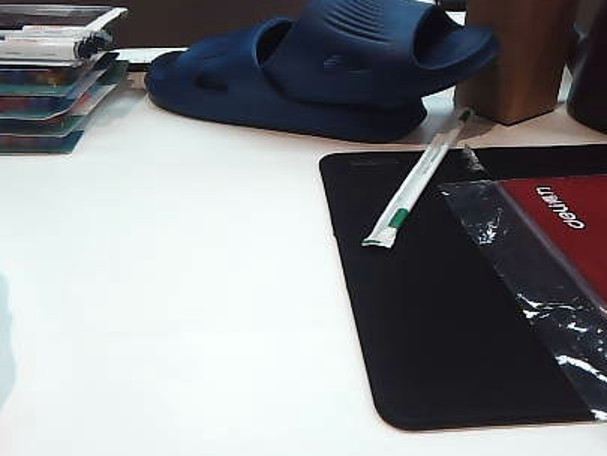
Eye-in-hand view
### Along the viewing direction, how far away is the spot at column 288, row 123? Write numbers in words.
Fifty-eight centimetres

### What's the camera's distance to the spot at column 411, row 363? Write numbers in words.
Thirty-three centimetres

### At what distance from the camera does the spot at column 15, row 105 appear? Write numbers in words.
Fifty-six centimetres

